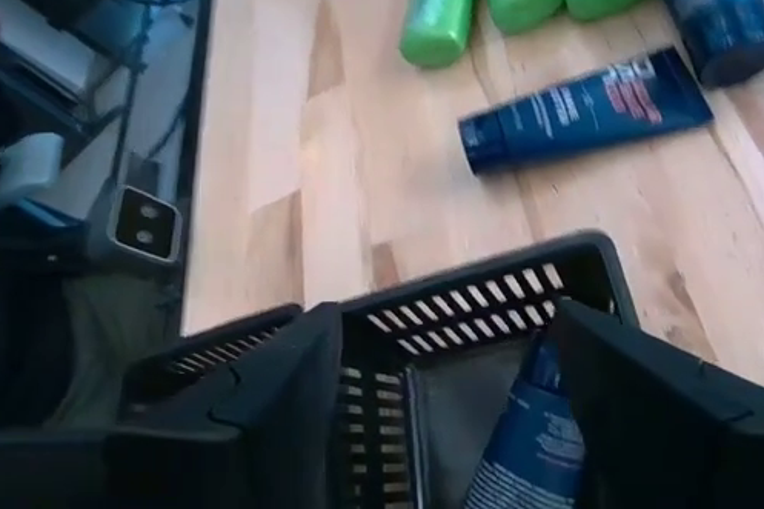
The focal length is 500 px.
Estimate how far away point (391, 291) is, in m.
0.176
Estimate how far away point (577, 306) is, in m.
0.100
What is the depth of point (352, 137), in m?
0.301
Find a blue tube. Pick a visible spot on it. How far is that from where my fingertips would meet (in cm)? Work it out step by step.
Where the fingertips would meet: at (457, 317), depth ≈ 10.9 cm
Blue tube: at (632, 102), depth ≈ 21.2 cm
Forward = object depth − fingertip depth = 21.2 − 10.9 = 10.3 cm
Right of the fingertips ≈ 8.5 cm
Down from the fingertips ≈ -7.4 cm
Straight-line distance = √(forward² + right² + down²) = √(10.3² + 8.5² + (-7.4)²) = 15.3 cm
